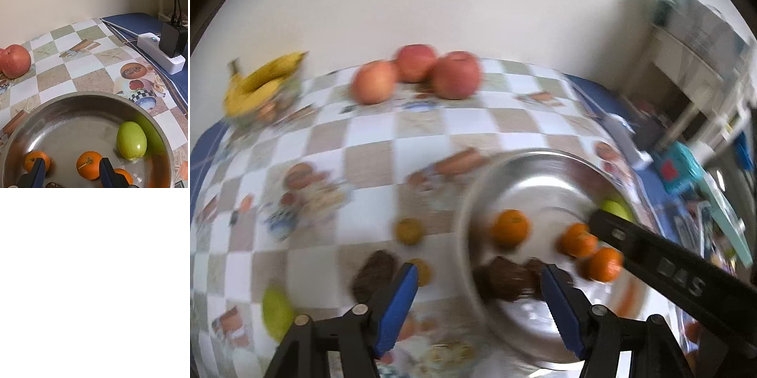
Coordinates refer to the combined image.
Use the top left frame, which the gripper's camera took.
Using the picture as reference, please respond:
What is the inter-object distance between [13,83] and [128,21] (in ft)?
1.245

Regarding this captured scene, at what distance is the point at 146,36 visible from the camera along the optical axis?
30.6 cm

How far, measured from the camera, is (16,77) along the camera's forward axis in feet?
0.997

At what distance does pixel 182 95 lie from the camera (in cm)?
22.9

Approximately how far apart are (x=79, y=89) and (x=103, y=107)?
2.40 inches

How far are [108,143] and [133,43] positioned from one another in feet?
0.830

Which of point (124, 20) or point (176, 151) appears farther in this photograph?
point (124, 20)

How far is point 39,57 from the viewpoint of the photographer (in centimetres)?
35.2

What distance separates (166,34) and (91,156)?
24.8 cm

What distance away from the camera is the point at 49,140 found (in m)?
0.208

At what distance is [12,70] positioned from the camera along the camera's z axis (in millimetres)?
281

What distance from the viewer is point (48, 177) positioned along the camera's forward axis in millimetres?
173

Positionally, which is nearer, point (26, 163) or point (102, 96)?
point (26, 163)

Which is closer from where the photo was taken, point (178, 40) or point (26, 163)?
point (26, 163)

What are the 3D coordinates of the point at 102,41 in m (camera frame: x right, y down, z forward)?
(0.024, -0.132, 0.354)

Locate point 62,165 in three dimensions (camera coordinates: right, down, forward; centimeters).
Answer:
(-4.2, 10.0, 18.4)

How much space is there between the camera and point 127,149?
0.529 ft
